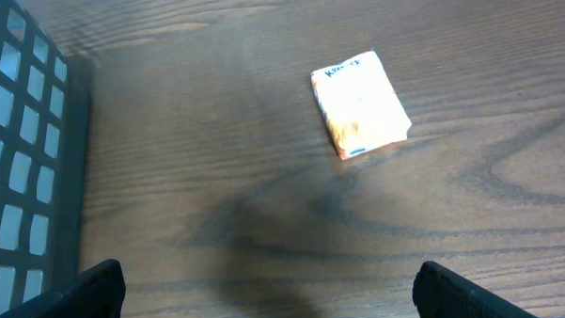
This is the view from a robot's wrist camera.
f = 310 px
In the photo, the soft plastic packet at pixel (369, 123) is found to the right of the gripper.
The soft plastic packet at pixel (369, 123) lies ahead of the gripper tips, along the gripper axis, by 0.15 m.
